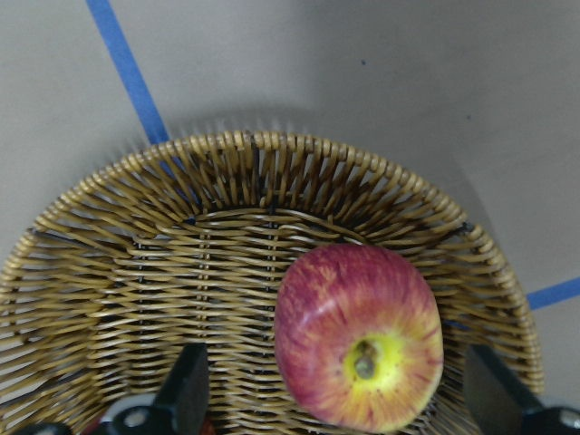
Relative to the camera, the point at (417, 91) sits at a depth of 189 millimetres.
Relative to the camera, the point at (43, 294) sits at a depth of 182 millimetres.
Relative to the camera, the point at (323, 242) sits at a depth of 196 millimetres.
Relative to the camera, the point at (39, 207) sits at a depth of 200 millimetres.
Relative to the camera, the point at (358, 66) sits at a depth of 186 millimetres.
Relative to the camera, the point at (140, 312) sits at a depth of 208 millimetres.
